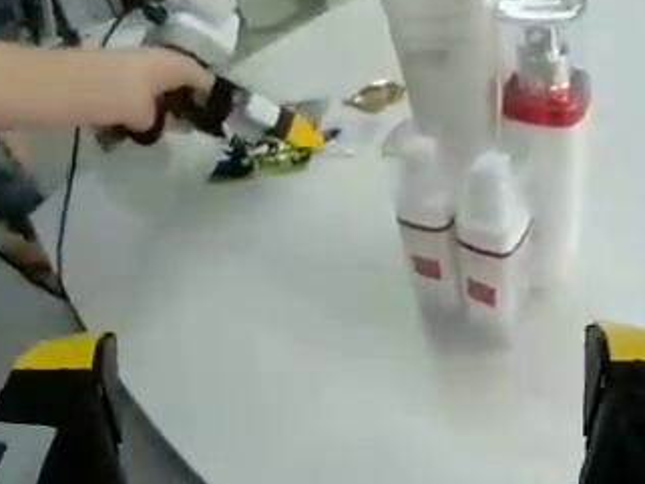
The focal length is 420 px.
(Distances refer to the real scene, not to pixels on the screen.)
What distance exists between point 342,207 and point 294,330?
118 millimetres

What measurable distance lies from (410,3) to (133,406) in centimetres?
30.3

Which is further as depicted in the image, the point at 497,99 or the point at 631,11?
the point at 631,11

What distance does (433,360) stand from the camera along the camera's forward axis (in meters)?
0.231

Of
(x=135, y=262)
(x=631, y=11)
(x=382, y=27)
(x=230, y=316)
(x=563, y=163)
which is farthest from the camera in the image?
(x=382, y=27)

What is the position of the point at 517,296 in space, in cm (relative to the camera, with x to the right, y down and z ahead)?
(9.4, 3.0, 19.4)

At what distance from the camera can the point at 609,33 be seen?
1.394ft

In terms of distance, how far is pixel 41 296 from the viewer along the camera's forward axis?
37.8 cm

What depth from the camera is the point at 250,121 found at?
1.224ft

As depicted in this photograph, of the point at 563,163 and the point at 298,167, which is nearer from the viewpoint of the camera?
the point at 563,163

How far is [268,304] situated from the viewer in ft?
0.986

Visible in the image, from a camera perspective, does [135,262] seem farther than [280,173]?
No

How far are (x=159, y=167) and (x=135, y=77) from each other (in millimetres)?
234

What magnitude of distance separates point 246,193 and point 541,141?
0.985ft

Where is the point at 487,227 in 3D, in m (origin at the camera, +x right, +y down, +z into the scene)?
(0.066, -0.004, 0.163)

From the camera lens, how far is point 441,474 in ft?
0.603

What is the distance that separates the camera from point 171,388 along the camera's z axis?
268 mm

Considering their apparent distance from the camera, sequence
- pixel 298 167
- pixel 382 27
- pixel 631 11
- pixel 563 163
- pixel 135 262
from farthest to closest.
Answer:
pixel 382 27 > pixel 631 11 > pixel 298 167 > pixel 135 262 > pixel 563 163

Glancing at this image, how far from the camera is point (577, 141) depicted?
0.156m

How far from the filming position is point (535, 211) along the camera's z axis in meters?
0.190

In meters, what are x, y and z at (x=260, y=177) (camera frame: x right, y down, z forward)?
(-0.063, -0.063, 0.422)

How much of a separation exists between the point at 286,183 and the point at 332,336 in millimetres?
183

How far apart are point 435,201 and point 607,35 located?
1.550 feet
